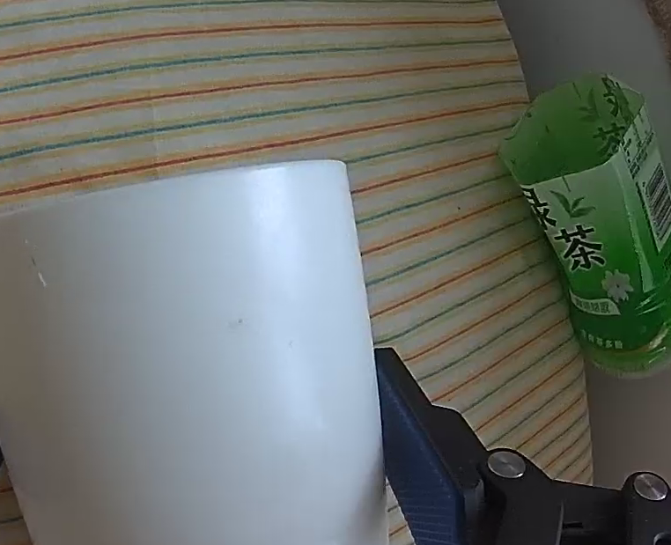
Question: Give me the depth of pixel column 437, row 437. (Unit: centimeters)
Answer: 9.0 centimeters, roughly.

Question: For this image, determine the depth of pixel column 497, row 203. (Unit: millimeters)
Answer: Roughly 200 millimeters.

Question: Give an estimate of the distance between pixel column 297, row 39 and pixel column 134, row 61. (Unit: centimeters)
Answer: I get 5.3 centimeters.

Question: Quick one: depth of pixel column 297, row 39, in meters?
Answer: Roughly 0.157 meters.

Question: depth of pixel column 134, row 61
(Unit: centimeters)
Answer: Close to 12.8 centimeters.

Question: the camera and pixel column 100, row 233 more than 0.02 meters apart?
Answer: Yes.

